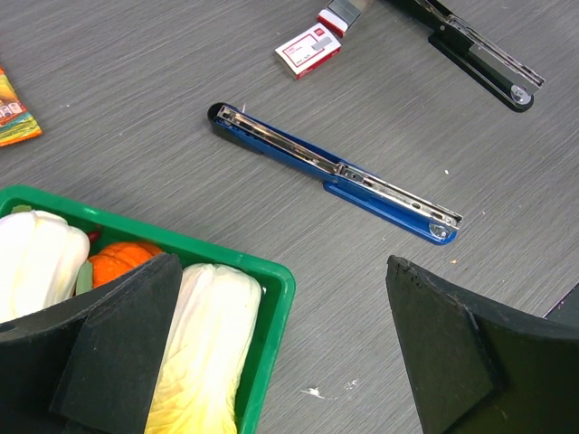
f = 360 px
[request] What distance is the green tray from the camera at?
A) 0.28 m
B) 0.18 m
[reply] A
[request] need width of the small red-and-white box at (317,45)
A) 0.10 m
B) 0.16 m
C) 0.04 m
D) 0.07 m
[reply] C
[request] Using depth, how far is the black stapler at (505,77) from the green tray at (118,228)?
A) 1.71 m
B) 0.89 m
C) 0.46 m
[reply] C
